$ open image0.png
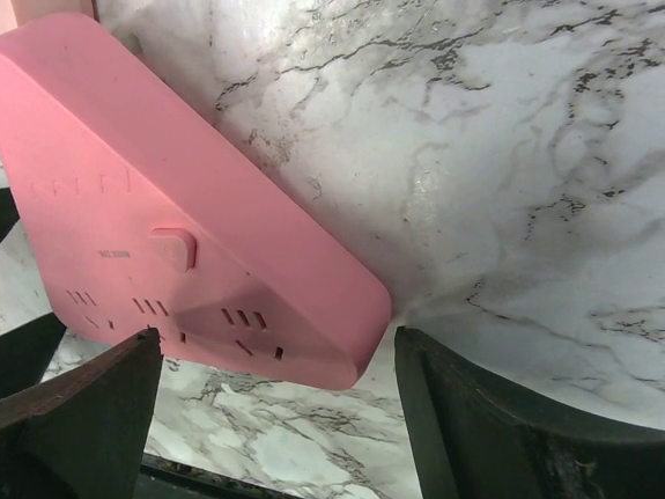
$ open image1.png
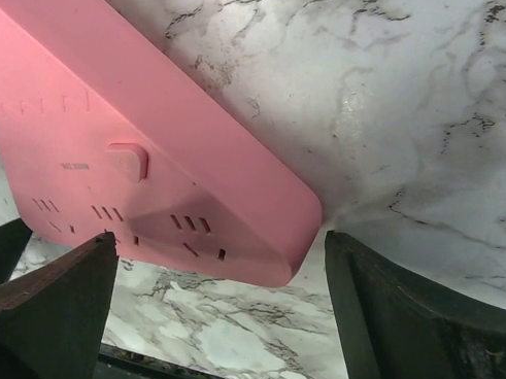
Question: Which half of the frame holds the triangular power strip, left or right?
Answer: Left

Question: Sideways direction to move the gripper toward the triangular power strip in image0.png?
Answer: Left

